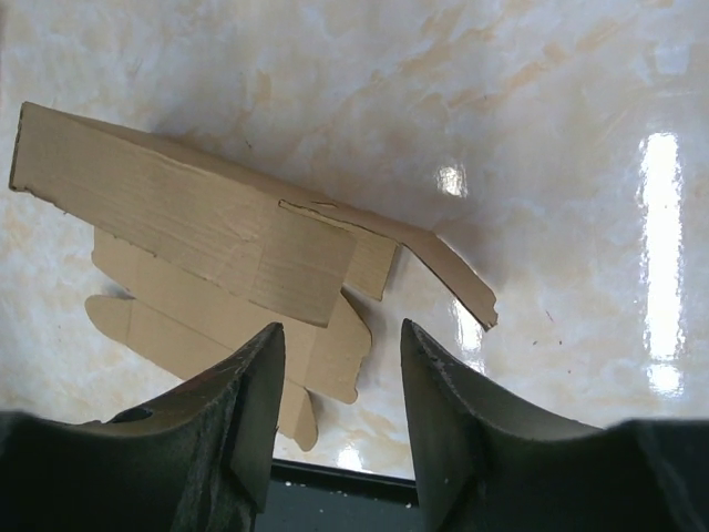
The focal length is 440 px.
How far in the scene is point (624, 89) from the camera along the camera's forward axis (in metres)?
0.204

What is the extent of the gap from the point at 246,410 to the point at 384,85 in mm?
216

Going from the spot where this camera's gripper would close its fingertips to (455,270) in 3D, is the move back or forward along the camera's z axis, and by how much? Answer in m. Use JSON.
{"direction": "forward", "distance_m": 0.070}

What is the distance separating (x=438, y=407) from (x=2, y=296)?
0.546m

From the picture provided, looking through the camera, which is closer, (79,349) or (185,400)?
(185,400)

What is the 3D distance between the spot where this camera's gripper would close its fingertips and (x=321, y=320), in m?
0.050

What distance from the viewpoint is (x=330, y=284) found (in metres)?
0.195

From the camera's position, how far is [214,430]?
2.46 inches

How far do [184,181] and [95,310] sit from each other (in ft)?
0.762

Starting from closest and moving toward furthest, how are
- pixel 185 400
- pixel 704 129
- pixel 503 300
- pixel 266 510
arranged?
1. pixel 185 400
2. pixel 266 510
3. pixel 704 129
4. pixel 503 300

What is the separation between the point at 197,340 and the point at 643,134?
0.329 m

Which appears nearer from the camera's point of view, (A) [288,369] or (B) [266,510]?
(B) [266,510]

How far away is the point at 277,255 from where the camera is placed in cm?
19.4

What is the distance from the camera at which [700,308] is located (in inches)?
8.34

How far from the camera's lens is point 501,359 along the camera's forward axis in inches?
10.17

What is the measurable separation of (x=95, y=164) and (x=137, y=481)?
0.225 meters

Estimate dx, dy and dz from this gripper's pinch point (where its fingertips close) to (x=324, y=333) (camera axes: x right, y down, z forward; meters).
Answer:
(-0.017, 0.023, 0.149)

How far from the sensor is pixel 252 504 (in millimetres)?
88

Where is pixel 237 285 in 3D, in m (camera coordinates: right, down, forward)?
(-0.054, 0.007, 0.201)

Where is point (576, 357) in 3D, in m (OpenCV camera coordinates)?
(0.124, 0.049, 0.241)

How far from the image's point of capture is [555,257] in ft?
0.766

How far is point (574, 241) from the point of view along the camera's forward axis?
0.228 metres

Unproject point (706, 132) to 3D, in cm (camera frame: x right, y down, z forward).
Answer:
(16.0, -6.2, 19.6)

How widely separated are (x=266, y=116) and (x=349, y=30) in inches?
2.96

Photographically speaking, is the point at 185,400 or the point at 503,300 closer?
the point at 185,400

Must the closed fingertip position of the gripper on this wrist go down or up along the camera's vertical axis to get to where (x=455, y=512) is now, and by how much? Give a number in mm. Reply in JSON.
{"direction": "down", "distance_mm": 20}

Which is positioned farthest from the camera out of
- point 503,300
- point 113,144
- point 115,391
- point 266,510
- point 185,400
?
point 115,391
